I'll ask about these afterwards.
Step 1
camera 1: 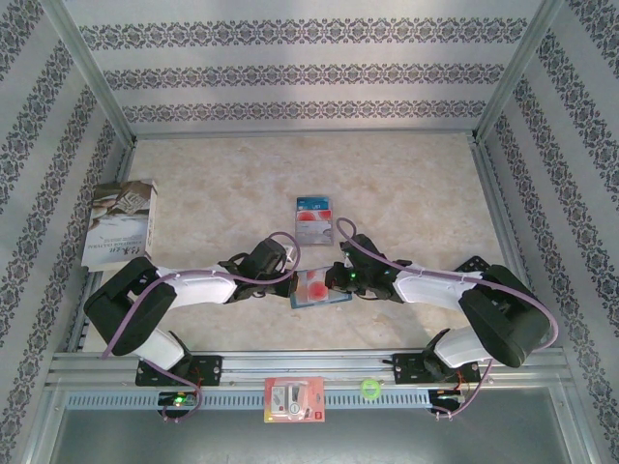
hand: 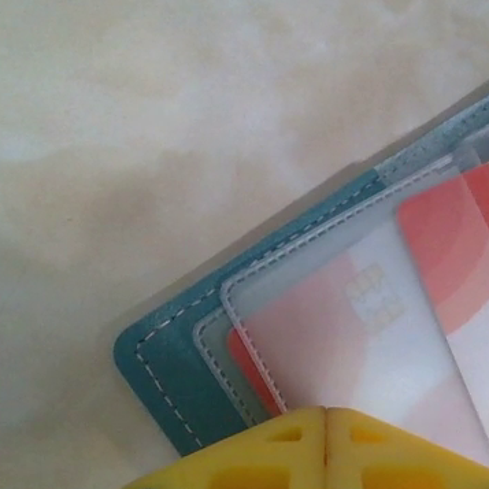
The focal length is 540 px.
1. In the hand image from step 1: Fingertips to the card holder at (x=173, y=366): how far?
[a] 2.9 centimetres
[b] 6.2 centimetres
a
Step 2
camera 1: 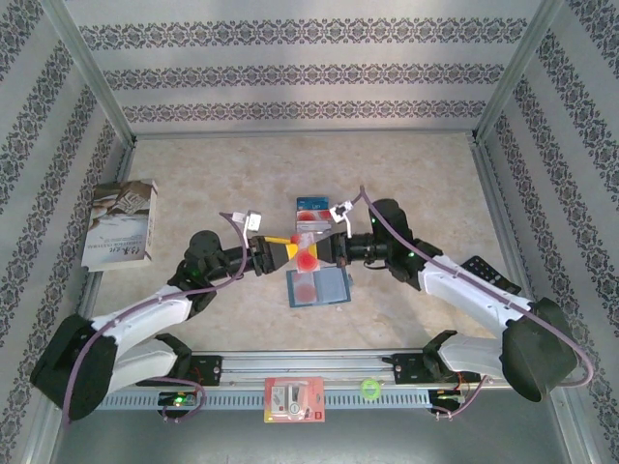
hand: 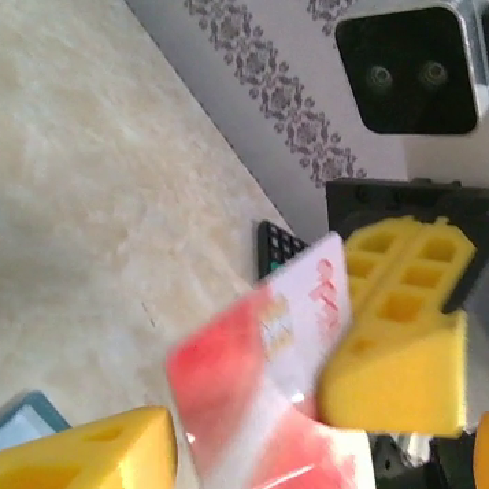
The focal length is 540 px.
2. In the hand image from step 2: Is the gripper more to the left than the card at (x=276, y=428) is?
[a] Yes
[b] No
b
